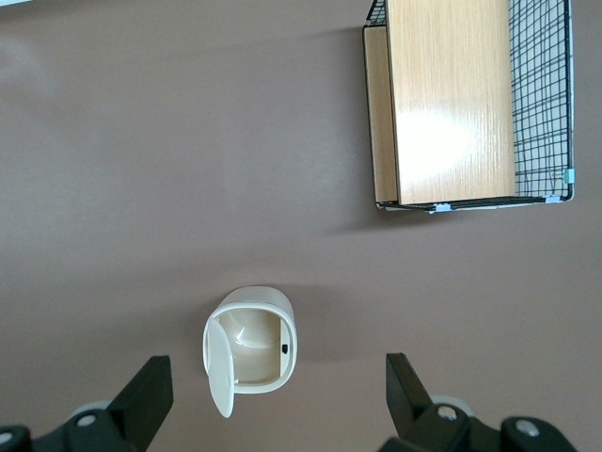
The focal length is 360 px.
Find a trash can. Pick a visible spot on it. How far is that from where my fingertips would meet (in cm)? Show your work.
Where the fingertips would meet: pixel (282, 351), depth ≈ 15.5 cm
Trash can: pixel (249, 336), depth ≈ 63.1 cm
Ahead = object depth - fingertip depth = 63.1 - 15.5 = 47.6 cm
Right of the fingertips ≈ -8.7 cm
Down from the fingertips ≈ 13.8 cm
Straight-line distance = sqrt(ahead^2 + right^2 + down^2) = sqrt(47.6^2 + (-8.7)^2 + 13.8^2) = 50.3 cm
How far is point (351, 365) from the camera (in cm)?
66.0
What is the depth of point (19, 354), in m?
0.642
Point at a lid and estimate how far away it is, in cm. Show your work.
Pixel: (220, 362)
Edge pixels: (219, 322), (221, 413)
Span in pixels = sqrt((221 - 219)^2 + (413 - 322)^2) = 91 px
Physical span ≈ 11.6 cm
Distance = focal length * physical span / span in pixels = 360 * 11.6 / 91 = 45.9 cm
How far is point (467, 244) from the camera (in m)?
0.650
